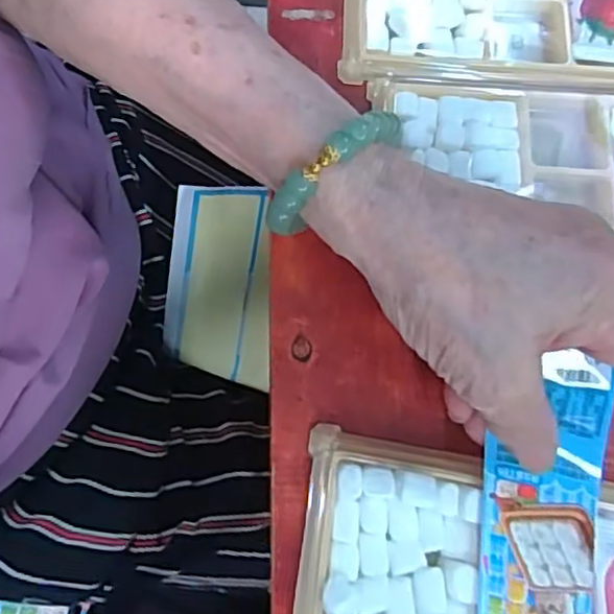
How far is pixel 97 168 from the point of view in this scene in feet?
1.15

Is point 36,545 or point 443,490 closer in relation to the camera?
point 443,490

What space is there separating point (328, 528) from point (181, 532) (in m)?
0.19

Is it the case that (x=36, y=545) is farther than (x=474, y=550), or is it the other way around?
(x=36, y=545)

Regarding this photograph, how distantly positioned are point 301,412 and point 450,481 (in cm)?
5.8

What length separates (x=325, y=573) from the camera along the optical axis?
10.24 inches

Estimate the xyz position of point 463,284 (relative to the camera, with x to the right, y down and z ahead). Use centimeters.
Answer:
(4.3, -1.0, 19.7)

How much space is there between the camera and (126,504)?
1.310ft

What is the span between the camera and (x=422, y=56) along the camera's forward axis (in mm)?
272

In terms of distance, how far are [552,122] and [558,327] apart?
11.3 cm

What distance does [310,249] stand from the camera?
275mm

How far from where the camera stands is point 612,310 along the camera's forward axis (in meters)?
0.21

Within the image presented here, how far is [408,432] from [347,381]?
2.9 cm

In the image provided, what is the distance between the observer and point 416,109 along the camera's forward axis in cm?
27.3

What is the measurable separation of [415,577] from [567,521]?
5.7 cm

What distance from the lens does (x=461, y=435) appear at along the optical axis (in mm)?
274

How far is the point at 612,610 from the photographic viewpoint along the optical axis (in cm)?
27.3

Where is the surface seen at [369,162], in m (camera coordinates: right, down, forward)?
(0.019, -0.047, 0.202)

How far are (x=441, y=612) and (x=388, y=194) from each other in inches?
5.96

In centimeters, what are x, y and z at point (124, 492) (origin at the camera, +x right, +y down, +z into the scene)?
(-10.8, 10.0, 39.5)
